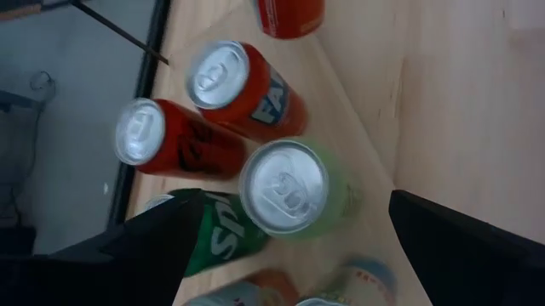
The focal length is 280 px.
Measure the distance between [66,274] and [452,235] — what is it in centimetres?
8.9

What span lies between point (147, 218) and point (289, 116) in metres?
0.185

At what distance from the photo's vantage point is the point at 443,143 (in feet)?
0.909

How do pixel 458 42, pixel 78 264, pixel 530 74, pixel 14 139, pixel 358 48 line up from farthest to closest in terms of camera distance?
pixel 14 139 > pixel 358 48 > pixel 458 42 > pixel 530 74 > pixel 78 264

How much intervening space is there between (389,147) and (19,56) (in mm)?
3340

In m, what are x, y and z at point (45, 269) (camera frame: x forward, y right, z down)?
(0.040, -0.034, 0.017)

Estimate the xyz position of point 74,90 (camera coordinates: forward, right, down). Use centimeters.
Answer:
(201.3, -147.6, -48.2)

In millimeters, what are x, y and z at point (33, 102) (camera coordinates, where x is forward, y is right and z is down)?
(2203, -1947, -431)

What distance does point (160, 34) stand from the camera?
1.560ft

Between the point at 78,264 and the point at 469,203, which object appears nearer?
the point at 78,264

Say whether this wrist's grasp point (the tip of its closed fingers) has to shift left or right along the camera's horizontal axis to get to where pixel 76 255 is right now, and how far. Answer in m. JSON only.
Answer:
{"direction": "left", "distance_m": 0.051}

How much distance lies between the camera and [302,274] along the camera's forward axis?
27.8cm

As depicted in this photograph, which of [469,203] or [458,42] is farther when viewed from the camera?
[458,42]

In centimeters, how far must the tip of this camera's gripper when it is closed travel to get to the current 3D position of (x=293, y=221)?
5.2

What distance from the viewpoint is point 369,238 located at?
0.257 metres

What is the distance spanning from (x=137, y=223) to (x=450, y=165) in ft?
0.951

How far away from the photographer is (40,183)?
1976 mm

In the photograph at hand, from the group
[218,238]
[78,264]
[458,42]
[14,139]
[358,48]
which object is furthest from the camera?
[14,139]

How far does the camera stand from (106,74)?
1891mm

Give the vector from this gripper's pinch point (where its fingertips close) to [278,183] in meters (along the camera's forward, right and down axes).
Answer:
(0.056, -0.008, -0.003)

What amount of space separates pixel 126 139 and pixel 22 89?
2937 millimetres

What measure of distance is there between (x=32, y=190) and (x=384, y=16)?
8.437ft

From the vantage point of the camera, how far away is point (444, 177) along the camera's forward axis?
27.2 centimetres

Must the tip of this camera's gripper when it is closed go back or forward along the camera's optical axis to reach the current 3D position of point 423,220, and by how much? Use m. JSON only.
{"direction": "back", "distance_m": 0.023}

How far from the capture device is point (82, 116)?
1.919 meters

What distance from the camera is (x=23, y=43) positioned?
2463 mm
